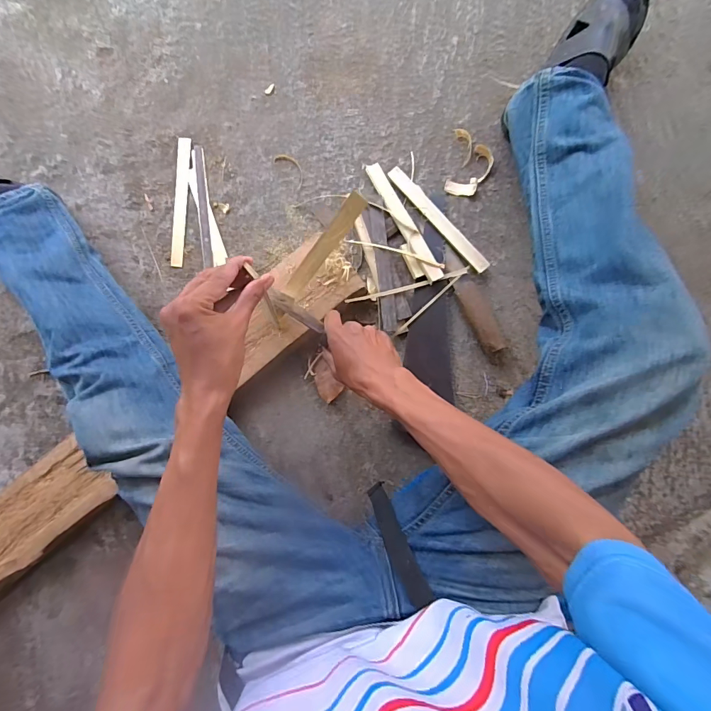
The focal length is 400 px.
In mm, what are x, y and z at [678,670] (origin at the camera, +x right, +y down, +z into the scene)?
(157, 154, 210)

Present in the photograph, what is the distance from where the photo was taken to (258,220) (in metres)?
0.673

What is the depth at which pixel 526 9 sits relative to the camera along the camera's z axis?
2.211ft

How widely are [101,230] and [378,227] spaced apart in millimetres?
493

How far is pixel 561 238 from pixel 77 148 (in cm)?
80.4

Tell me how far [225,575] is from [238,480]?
0.099 m

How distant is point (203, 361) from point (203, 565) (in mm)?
173

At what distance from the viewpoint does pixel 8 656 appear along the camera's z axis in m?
0.638

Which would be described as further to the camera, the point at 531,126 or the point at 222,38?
the point at 222,38

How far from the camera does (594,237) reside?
0.487 meters

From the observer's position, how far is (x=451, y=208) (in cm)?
66.9

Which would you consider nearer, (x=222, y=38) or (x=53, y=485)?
(x=53, y=485)

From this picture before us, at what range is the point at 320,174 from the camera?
67.4cm

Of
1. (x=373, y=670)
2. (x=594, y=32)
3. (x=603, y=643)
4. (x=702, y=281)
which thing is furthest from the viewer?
(x=702, y=281)

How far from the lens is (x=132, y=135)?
2.196 feet

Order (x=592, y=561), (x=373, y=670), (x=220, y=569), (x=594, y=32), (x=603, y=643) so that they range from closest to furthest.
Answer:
(x=603, y=643)
(x=592, y=561)
(x=373, y=670)
(x=220, y=569)
(x=594, y=32)

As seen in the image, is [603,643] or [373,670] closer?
[603,643]

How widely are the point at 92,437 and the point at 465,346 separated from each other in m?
0.547

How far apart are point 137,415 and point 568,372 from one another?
50.3 centimetres

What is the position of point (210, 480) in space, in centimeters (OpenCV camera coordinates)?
(-13.0, 11.1, 34.8)

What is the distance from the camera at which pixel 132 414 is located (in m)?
0.472

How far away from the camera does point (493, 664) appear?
0.285 metres

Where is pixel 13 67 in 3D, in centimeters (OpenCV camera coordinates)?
(-62.6, -52.6, 66.7)
